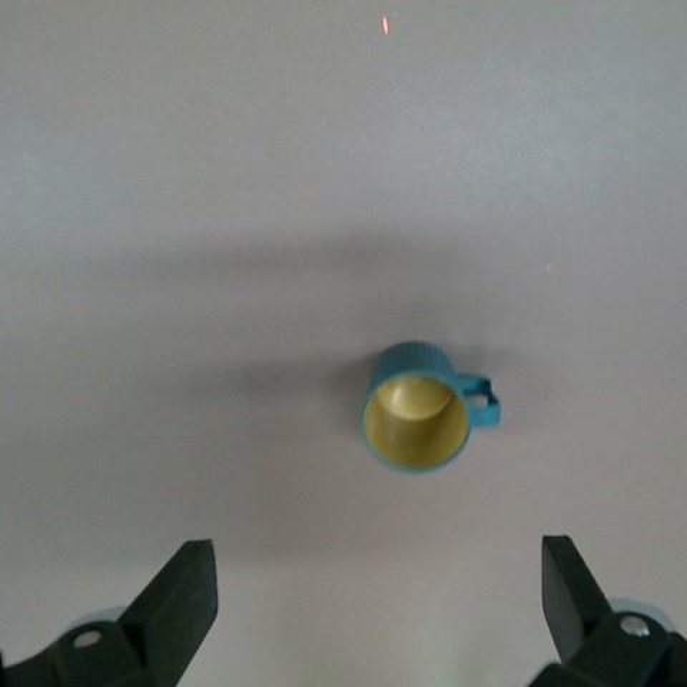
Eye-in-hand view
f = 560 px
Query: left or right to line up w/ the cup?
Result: right
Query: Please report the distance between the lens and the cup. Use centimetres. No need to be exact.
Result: about 50 centimeters
